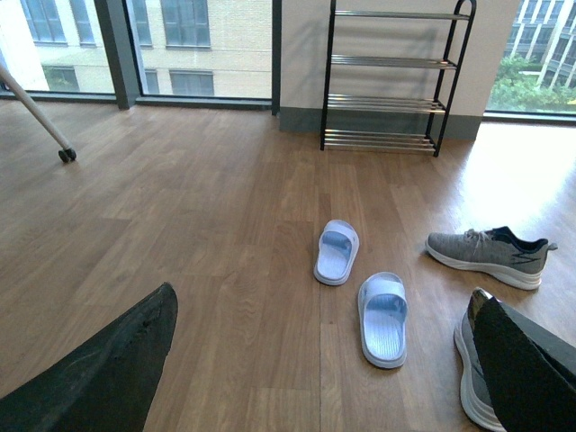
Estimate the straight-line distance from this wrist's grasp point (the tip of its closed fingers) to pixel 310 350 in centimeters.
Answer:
62.1

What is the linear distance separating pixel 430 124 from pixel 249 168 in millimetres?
862

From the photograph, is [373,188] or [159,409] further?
[373,188]

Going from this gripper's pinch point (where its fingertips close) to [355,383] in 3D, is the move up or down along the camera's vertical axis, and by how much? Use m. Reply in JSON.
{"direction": "down", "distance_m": 0.262}

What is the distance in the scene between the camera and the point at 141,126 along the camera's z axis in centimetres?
183.2

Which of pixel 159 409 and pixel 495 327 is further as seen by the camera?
pixel 159 409

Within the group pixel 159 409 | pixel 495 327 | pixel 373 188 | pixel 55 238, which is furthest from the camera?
pixel 373 188

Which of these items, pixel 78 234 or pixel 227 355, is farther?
pixel 78 234

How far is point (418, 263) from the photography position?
35.54 inches

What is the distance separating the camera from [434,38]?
1.464m

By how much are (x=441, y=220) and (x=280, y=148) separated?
0.777 m

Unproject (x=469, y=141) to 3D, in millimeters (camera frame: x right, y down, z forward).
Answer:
(859, -374, 1685)

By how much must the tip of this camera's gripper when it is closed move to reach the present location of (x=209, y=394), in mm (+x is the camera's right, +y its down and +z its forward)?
(-140, 270, 496)

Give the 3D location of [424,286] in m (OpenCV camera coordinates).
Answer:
(0.317, 0.152, 0.830)

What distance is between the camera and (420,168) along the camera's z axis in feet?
4.625

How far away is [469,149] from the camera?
1.591m

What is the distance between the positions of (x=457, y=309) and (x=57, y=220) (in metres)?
1.103

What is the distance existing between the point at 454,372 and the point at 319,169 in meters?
0.898

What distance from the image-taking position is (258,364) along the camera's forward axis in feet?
2.136

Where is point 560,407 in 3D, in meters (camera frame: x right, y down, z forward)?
(0.053, 0.036, 0.069)

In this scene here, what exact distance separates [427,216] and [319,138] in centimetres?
75.5

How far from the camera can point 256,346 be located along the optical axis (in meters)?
0.686

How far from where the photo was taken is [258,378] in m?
0.626

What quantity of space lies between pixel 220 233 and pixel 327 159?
649 mm

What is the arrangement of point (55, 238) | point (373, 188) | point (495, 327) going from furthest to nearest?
1. point (373, 188)
2. point (55, 238)
3. point (495, 327)

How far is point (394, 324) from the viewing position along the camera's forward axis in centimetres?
71.4

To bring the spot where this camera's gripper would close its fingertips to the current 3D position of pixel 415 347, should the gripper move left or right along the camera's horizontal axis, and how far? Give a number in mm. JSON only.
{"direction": "right", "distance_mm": 239}
